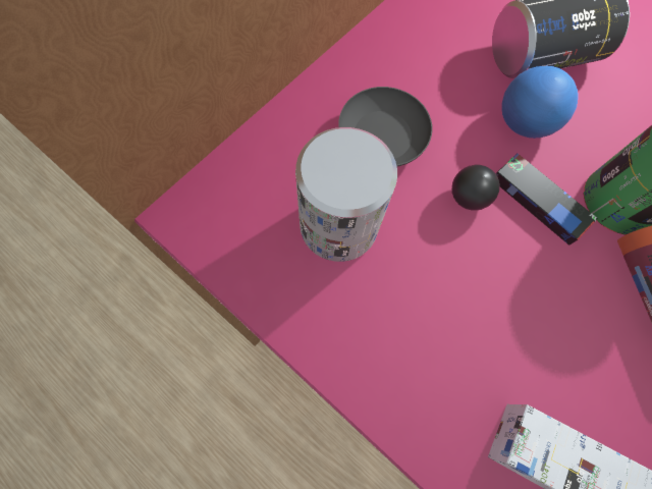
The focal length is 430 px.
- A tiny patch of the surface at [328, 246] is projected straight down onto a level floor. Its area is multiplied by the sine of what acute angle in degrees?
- 0°
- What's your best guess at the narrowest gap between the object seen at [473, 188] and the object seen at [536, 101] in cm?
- 5.7 centimetres
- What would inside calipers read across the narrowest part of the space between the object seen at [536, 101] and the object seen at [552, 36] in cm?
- 0.6 centimetres
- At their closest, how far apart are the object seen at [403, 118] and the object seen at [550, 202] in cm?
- 7.1 centimetres
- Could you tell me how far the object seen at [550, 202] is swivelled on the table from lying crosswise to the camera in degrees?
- 47°
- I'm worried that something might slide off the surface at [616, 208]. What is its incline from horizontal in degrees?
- 90°
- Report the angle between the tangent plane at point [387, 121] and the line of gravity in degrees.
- 90°
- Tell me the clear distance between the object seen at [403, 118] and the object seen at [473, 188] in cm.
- 3.8 centimetres
